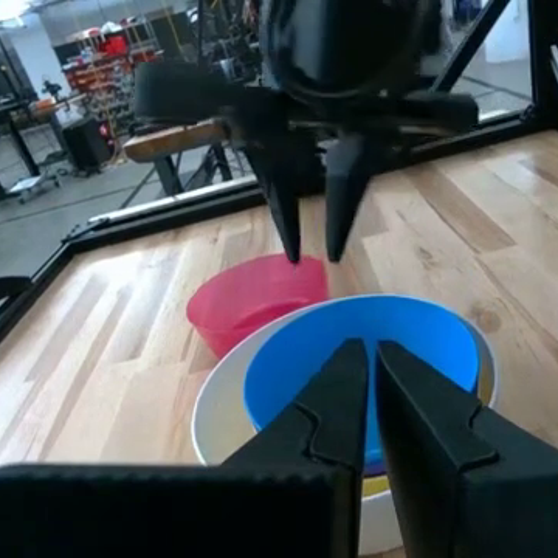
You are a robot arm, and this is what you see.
Report the distance the round blue plastic bowl located at (x=408, y=320) lies ahead of the fingertips along the gripper's heading. (Unit: metres) Tell me briefly.
Close to 0.170 m.
Does the round blue plastic bowl located at (x=408, y=320) lie left or right of the jaws? Tell me briefly.
Confirmed: right.
